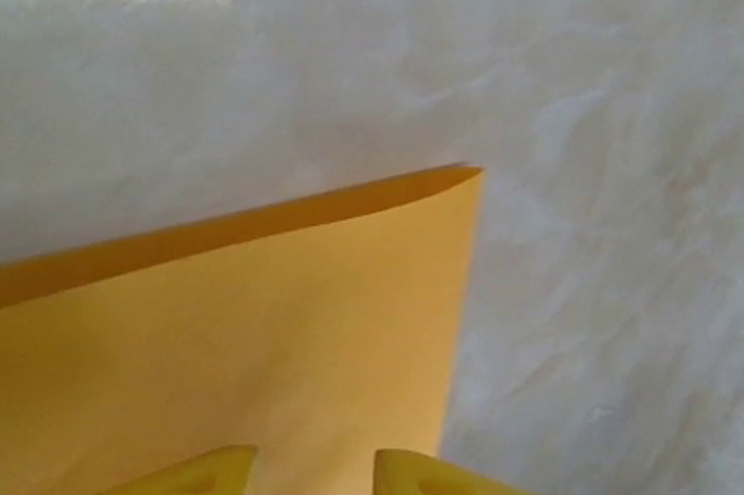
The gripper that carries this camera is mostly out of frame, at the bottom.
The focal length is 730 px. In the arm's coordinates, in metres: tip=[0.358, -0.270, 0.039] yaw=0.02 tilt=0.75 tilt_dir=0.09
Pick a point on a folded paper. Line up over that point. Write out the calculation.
Folded paper: at (140, 342)
Where the gripper would land: (249, 428)
Offset right in the picture ≈ -0.015 m
Offset up in the picture ≈ 0.020 m
Picture right, in the arm's axes = (cos(yaw), sin(yaw)) = (cos(0.02), sin(0.02)) = (1.000, 0.020)
Picture up, in the arm's axes = (-sin(yaw), cos(yaw)) = (-0.020, 1.000)
Move = offset right × picture right + offset up × picture up = -0.015 × (1.000, 0.020) + 0.020 × (-0.020, 1.000) = (-0.015, 0.020) m
Target = tip + move = (0.358, -0.270) + (-0.015, 0.020) = (0.343, -0.250) m
Length of the move = √((-0.015)² + 0.020²) = 0.025 m
Lined up before the move (within 0.02 m)? 0.025 ≥ 0.02, so no
